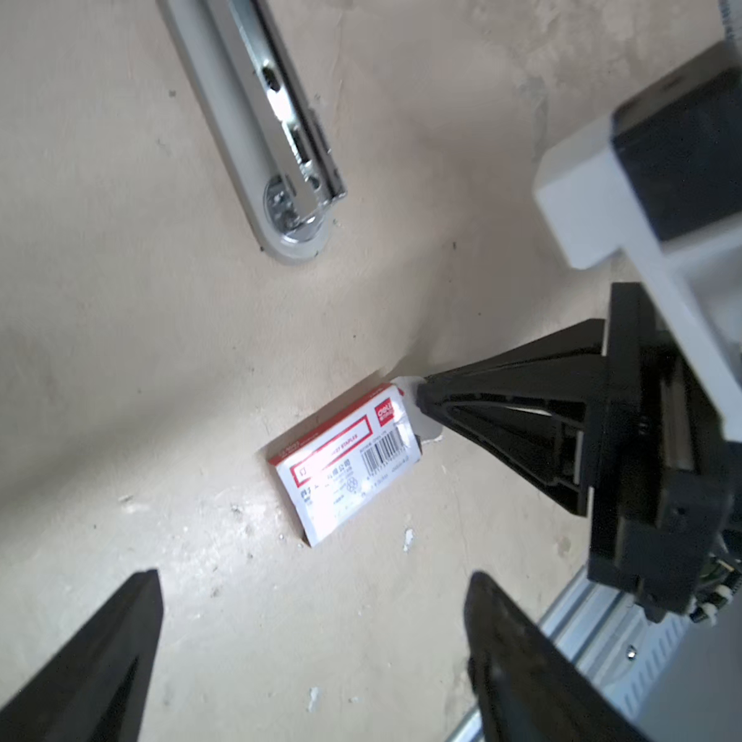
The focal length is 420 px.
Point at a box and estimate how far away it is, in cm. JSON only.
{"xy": [347, 465], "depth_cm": 19.1}
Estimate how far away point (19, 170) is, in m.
0.14
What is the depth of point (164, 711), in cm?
16.1
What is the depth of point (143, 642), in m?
0.09
